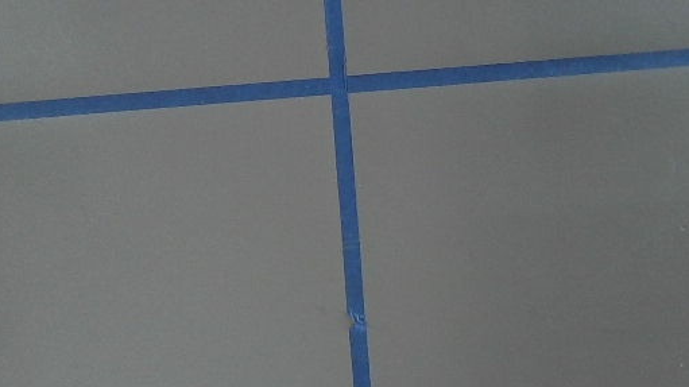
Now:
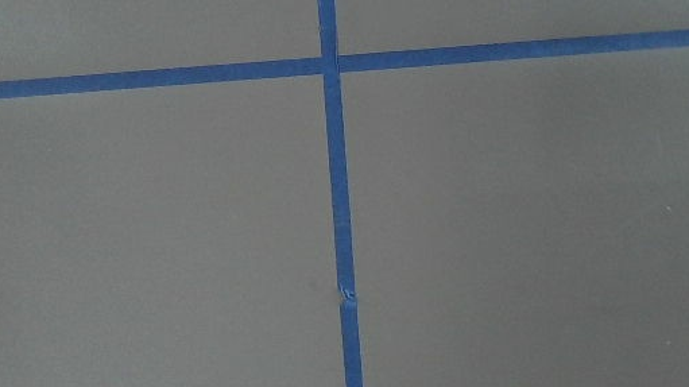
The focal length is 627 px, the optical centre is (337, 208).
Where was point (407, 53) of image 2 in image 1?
[417, 73]
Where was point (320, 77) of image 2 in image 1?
[328, 98]
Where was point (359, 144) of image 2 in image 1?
[368, 166]
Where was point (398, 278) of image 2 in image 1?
[408, 301]
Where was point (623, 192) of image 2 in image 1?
[636, 213]
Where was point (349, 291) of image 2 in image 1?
[359, 315]
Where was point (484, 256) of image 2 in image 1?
[495, 279]
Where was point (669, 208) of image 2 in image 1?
[682, 229]
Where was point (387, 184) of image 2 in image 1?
[397, 206]
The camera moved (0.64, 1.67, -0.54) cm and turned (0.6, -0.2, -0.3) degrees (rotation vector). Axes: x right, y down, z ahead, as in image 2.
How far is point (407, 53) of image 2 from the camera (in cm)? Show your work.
In image 1: (417, 73)
Lens distortion: small
With the camera's turn undone = (417, 73) rotated by (-0.6, 0.2, 0.3) degrees = (420, 80)
Parallax in y = 80 - 53 = 27 px
Pixels from centre = 80 - 208 = -128 px
Depth = (focal length · move down - pixels from centre · move ahead) / parallax = (627 · 1.67 - (-128) · (-0.54)) / 27 = (1047.09 - 69.12) / 27 = 977.97 / 27 = 36.2 cm
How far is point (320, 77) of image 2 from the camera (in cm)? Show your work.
In image 1: (328, 98)
Lens distortion: small
With the camera's turn undone = (328, 98) rotated by (-0.6, 0.2, 0.3) degrees = (331, 105)
Parallax in y = 105 - 77 = 28 px
Pixels from centre = 105 - 208 = -103 px
Depth = (focal length · move down - pixels from centre · move ahead) / parallax = (627 · 1.67 - (-103) · (-0.54)) / 28 = (1047.09 - 55.62) / 28 = 991.47 / 28 = 35.4 cm
